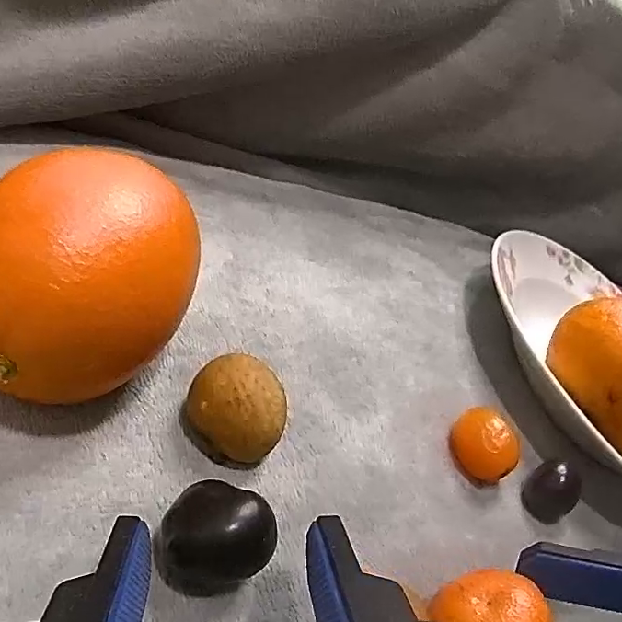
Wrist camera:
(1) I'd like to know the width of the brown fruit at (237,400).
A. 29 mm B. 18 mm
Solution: A
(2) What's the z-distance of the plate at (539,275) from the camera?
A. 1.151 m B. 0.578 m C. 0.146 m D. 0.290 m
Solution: D
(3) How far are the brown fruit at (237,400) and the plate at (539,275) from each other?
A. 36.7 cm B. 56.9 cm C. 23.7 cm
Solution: C
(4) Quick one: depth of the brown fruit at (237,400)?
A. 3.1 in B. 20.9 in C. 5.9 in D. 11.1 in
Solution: C
